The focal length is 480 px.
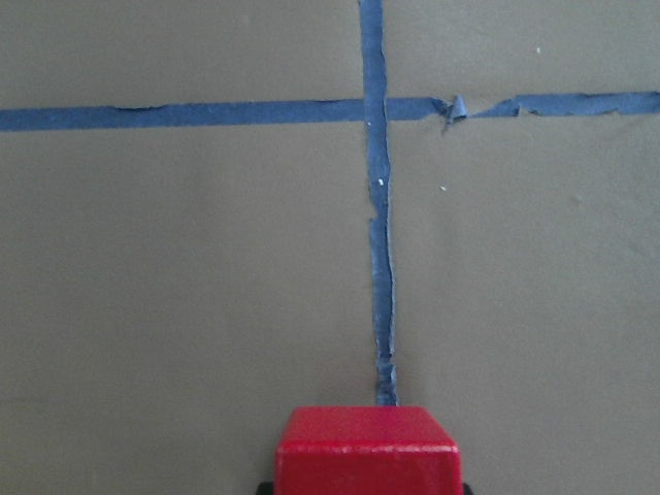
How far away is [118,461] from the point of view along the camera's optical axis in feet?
0.597

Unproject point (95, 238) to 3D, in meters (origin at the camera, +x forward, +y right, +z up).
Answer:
(0.195, -0.096, 0.005)

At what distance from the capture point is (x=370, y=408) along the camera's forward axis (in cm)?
17.2

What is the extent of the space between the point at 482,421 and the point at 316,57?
164 mm

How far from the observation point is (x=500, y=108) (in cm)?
20.4

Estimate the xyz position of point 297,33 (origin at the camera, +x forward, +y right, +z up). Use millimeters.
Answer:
(209, -14, 94)

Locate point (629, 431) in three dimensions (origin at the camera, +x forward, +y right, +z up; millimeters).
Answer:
(184, 115, -70)

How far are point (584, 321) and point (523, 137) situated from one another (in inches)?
3.10

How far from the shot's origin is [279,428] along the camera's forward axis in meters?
0.184

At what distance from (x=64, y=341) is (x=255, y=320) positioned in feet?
0.248

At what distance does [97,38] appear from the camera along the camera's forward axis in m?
0.209

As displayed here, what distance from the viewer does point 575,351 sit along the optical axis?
18.8cm

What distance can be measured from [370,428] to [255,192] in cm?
10.3

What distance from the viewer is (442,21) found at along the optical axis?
0.210 m

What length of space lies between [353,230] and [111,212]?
9.9 centimetres

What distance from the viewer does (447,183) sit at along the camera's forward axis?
0.199 m

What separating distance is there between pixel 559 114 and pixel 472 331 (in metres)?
0.099

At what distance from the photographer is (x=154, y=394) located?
0.186 meters
